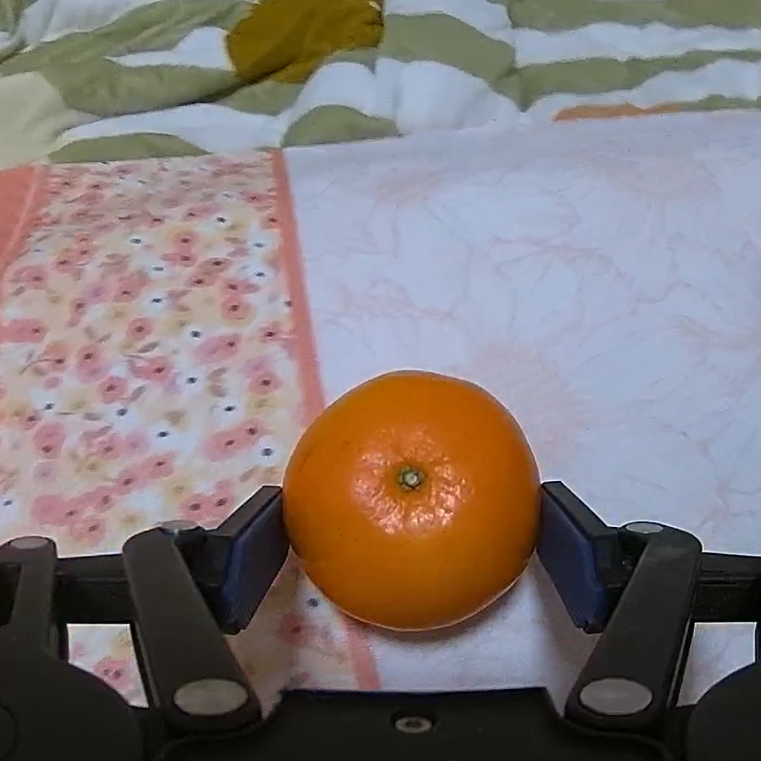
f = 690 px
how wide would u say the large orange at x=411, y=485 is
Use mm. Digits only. 53
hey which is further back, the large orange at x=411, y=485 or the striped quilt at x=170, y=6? striped quilt
